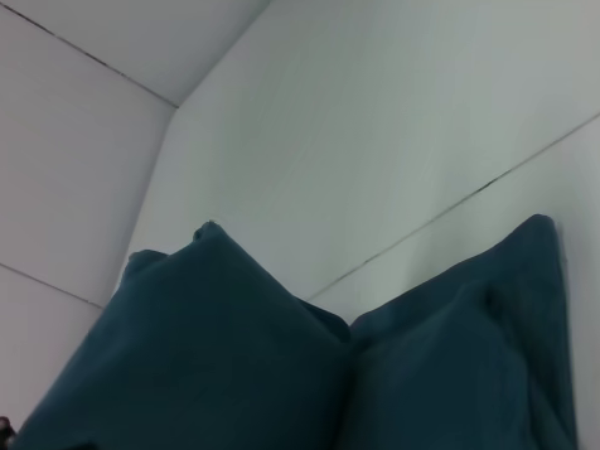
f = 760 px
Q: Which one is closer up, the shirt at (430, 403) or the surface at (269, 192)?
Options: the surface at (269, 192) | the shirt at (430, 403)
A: the shirt at (430, 403)
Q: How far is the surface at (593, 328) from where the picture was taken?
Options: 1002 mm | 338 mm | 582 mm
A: 338 mm
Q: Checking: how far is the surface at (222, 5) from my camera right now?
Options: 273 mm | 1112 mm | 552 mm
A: 1112 mm
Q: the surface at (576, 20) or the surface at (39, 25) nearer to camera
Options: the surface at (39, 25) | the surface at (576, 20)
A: the surface at (576, 20)
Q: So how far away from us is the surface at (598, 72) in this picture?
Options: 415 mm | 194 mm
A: 415 mm
